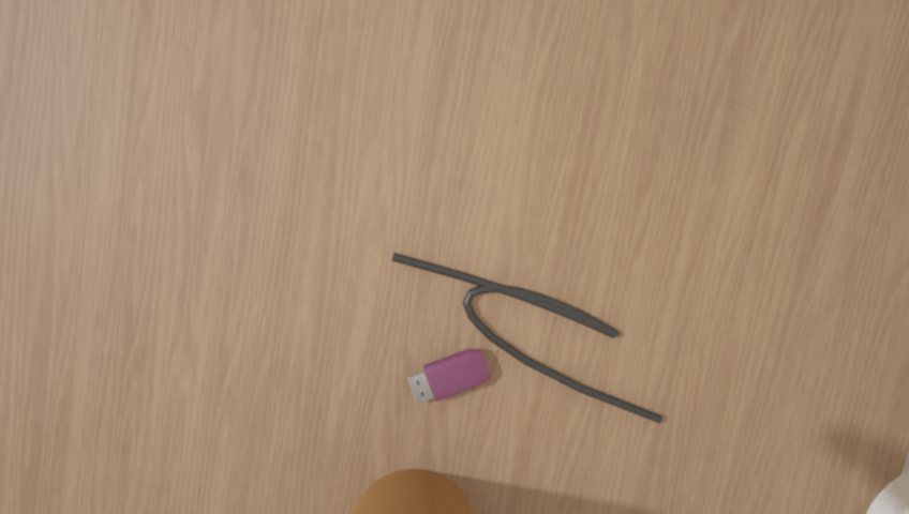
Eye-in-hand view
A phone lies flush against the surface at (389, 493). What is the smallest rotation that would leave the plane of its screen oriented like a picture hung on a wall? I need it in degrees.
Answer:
Approximately 8°
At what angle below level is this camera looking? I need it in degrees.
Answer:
Approximately 81°
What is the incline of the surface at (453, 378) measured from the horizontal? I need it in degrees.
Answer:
Approximately 0°
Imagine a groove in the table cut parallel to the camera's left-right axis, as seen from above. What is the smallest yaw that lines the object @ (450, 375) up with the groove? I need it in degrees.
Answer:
Approximately 20°
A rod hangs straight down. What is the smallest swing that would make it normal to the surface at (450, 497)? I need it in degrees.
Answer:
Approximately 82°
